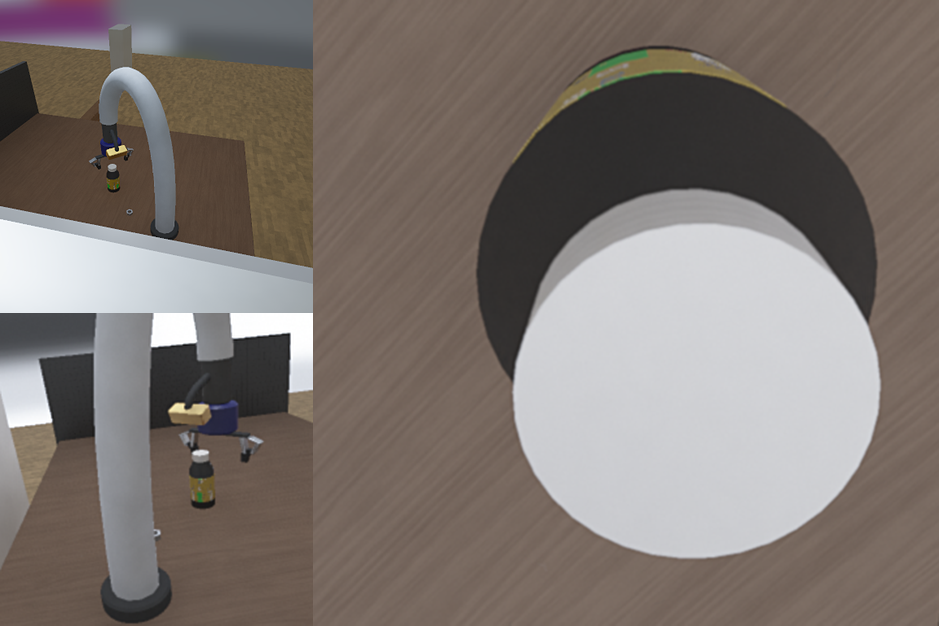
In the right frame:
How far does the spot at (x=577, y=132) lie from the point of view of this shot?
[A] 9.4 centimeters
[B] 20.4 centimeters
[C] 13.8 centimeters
[A]
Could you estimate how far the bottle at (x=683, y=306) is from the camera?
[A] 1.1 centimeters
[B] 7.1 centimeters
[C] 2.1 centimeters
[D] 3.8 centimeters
[B]
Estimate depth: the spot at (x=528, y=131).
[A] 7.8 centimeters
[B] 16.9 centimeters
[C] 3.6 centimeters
[B]
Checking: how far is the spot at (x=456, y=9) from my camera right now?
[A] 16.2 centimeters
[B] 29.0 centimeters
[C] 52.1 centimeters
[A]
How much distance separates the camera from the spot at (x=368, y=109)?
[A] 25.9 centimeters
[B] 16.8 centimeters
[B]
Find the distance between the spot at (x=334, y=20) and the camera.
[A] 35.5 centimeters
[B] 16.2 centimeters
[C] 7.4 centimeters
[B]
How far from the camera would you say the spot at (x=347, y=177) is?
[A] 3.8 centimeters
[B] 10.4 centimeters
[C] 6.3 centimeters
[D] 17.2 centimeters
[D]
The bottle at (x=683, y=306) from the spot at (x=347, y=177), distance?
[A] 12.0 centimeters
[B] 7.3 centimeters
[A]
